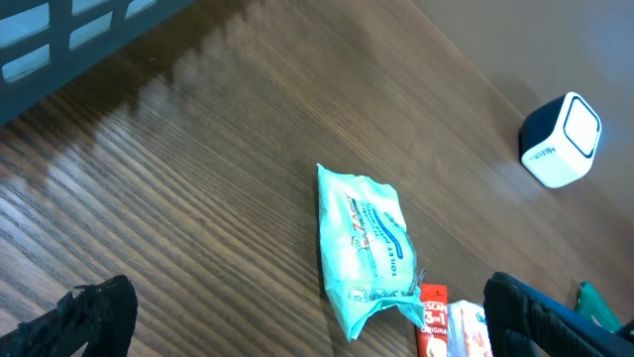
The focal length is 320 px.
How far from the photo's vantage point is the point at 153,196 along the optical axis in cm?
18.8

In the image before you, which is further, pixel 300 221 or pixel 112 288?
pixel 300 221

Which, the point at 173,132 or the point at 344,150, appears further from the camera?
the point at 344,150

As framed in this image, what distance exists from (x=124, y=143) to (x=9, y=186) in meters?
0.056

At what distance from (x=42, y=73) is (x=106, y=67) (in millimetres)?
56

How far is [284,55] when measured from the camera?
11.94 inches

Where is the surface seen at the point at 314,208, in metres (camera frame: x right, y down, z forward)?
(-0.003, 0.023, 0.248)

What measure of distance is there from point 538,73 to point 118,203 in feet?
2.120

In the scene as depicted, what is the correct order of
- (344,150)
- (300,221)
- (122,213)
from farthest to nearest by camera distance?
(344,150) → (300,221) → (122,213)

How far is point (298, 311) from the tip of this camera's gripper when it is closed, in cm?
12.3

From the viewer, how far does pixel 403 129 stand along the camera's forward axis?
360mm

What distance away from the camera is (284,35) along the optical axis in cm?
31.5

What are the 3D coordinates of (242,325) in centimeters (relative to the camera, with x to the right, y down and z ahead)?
(-4.4, 8.5, 18.5)

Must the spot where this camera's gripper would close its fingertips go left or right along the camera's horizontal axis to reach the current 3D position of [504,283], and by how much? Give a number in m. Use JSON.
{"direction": "right", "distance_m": 0.049}

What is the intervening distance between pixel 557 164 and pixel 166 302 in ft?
1.750

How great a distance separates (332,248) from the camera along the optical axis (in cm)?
20.7

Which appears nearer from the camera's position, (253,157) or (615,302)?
(253,157)

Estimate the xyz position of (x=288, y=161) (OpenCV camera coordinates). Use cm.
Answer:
(-2.3, -1.4, 25.3)

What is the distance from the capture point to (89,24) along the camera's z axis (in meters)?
0.149

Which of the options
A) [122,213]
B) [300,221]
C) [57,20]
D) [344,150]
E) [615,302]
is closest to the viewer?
[57,20]

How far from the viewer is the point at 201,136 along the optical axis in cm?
22.1

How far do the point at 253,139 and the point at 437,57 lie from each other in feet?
1.240

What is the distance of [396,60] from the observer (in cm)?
41.8

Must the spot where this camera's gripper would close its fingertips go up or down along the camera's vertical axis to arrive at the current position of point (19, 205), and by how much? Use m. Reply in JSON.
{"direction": "up", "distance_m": 0.021}

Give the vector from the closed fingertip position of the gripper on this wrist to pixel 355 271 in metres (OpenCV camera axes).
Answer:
(0.024, 0.024, 0.105)

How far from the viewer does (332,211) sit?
220mm

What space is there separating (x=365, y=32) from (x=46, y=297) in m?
0.397
